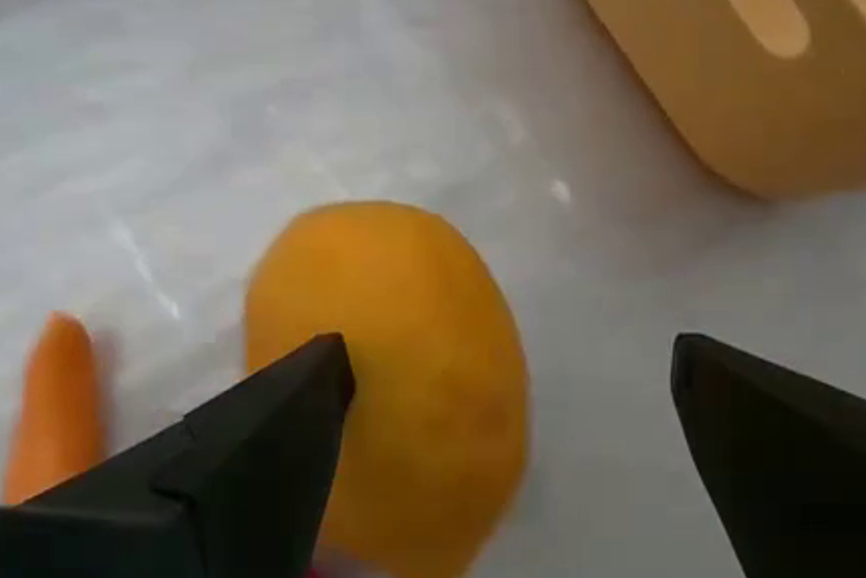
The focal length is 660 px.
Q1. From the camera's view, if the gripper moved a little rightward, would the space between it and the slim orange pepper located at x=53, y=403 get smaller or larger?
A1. larger

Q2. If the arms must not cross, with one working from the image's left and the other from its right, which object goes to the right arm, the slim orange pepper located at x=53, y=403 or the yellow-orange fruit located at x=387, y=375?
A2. the yellow-orange fruit

